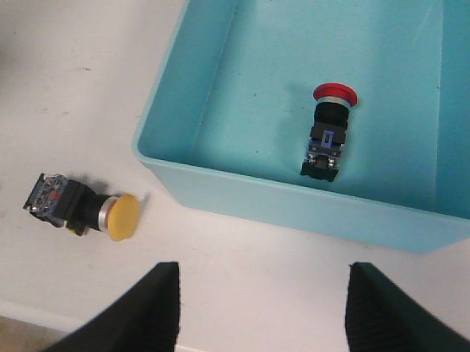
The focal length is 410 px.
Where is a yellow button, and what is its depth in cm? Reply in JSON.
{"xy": [122, 216], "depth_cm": 33.9}
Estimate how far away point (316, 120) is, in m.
0.37
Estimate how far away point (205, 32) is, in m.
0.37
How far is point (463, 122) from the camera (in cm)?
34.3
